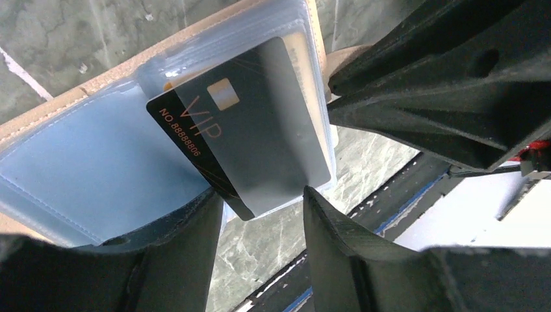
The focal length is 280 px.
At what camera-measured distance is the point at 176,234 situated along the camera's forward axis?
0.081m

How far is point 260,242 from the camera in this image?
0.203 metres

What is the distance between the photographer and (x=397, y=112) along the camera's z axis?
12.4 cm

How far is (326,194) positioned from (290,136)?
0.103 meters

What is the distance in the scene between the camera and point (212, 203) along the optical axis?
0.120 metres

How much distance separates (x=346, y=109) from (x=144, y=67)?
88 mm

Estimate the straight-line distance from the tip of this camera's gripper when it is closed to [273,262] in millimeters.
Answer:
102

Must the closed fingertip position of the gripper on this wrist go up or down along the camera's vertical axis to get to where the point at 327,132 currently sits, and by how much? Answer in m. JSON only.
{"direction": "up", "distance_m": 0.030}

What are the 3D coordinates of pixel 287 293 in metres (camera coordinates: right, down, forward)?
(0.012, 0.128, 0.263)

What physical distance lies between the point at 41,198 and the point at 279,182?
97 millimetres

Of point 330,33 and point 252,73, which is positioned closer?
point 252,73

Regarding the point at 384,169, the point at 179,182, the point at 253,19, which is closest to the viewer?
the point at 253,19

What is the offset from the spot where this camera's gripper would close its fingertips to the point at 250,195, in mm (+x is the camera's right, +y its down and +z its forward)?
(-6, 2, -8)

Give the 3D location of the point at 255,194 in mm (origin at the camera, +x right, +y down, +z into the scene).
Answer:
(-10, 18, 141)

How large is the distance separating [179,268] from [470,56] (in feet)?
0.356

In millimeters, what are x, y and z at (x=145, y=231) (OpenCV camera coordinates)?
(-39, 22, 84)

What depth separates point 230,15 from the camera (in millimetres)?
113

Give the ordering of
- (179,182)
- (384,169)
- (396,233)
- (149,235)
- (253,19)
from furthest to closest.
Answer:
(396,233), (384,169), (179,182), (253,19), (149,235)

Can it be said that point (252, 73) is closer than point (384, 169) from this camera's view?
Yes

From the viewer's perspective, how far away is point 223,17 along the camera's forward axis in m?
0.112

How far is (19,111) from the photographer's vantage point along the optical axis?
0.300ft

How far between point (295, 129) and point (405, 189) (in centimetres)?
21.5

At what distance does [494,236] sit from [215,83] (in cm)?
95.2

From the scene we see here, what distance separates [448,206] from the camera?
40.4cm

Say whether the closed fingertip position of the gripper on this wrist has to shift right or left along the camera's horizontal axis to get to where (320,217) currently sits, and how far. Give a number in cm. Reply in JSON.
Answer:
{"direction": "right", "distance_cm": 2.2}

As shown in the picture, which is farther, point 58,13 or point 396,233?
point 396,233

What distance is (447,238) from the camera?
50.4cm
